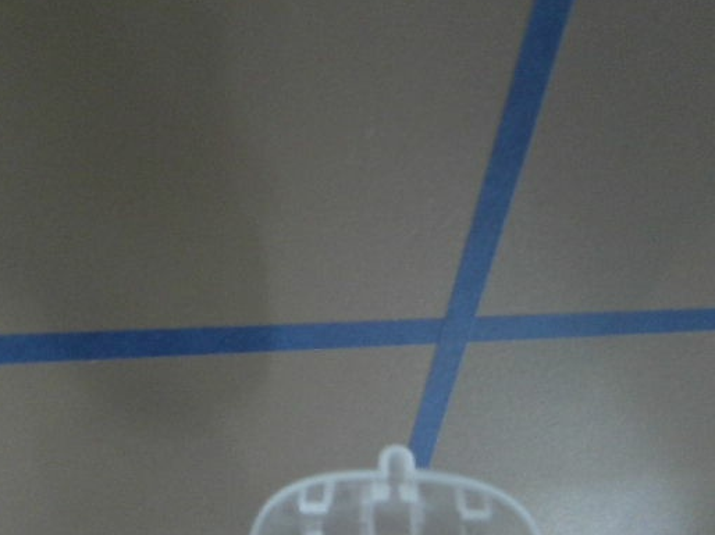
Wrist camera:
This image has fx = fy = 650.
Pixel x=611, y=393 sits 0.25 metres from the camera.
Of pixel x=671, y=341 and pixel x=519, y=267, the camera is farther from pixel x=671, y=341.
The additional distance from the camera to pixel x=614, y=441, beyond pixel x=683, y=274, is 0.05 metres.
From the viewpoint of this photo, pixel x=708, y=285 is 0.23 metres away.
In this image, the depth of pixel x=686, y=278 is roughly 0.22 metres.
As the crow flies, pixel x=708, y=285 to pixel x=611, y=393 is 0.06 metres.
